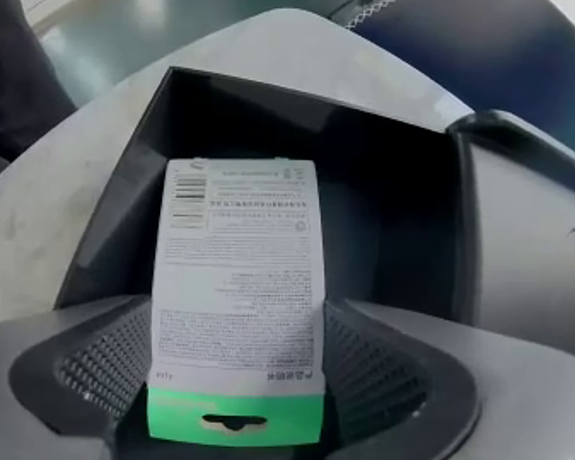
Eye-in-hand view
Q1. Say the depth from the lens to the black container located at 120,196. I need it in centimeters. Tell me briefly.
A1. Its depth is about 7.9 centimetres.

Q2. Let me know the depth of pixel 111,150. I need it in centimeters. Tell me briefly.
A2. I'd estimate 12.7 centimetres.

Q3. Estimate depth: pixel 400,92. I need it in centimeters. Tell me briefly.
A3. 17.6 centimetres from the camera.

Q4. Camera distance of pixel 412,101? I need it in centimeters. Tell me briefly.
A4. It's about 17.6 centimetres away.

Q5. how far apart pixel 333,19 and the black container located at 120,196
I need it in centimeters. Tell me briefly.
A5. Straight line: 149.8 centimetres.

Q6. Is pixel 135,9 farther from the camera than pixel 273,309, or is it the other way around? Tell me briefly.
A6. I think pixel 135,9.

